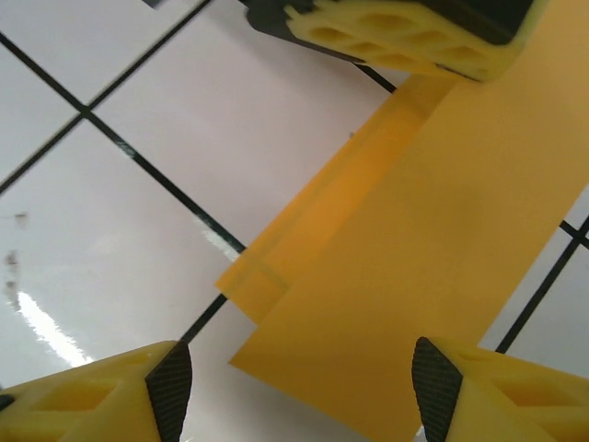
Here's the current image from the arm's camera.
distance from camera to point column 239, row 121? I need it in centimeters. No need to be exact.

16 centimeters

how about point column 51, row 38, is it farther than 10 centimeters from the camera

yes

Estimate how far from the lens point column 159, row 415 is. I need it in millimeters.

73 millimeters

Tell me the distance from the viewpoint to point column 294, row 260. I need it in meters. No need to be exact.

0.15 meters

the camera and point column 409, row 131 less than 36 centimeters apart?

yes

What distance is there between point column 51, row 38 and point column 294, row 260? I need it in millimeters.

150 millimeters

